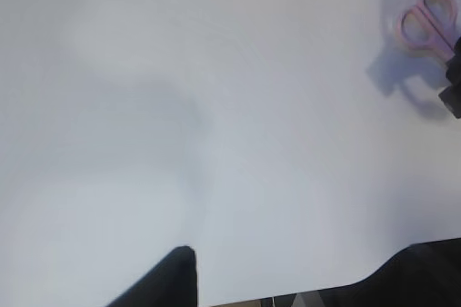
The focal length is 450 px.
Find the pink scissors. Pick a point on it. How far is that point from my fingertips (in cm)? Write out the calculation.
Where the fingertips would meet: at (299, 277), depth ≈ 12.0 cm
Pink scissors: at (437, 39), depth ≈ 36.0 cm
Ahead = object depth - fingertip depth = 36.0 - 12.0 = 24.0 cm
Right of the fingertips ≈ 11.5 cm
Down from the fingertips ≈ -12.8 cm
Straight-line distance = sqrt(ahead^2 + right^2 + down^2) = sqrt(24.0^2 + 11.5^2 + (-12.8)^2) = 29.5 cm
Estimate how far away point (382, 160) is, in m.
0.357
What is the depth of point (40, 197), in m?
0.334
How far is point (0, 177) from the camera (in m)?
0.331
